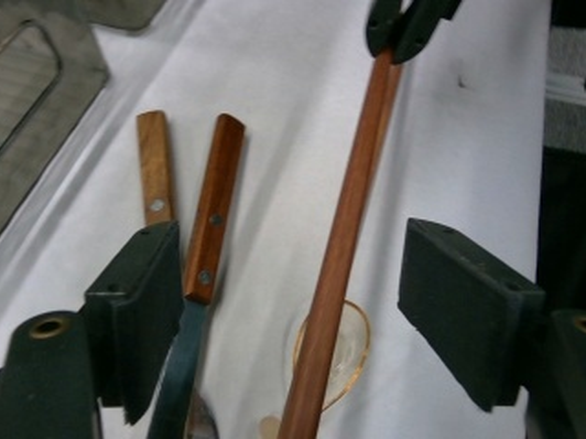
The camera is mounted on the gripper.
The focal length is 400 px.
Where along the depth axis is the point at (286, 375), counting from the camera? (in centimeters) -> 15.9 centimeters
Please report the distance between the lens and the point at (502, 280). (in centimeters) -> 7.0 centimeters
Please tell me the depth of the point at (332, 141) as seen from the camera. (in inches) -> 8.4 inches
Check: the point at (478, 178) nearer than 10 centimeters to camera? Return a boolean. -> false
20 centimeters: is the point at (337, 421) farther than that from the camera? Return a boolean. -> false
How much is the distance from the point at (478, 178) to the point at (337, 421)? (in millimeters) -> 136 millimeters
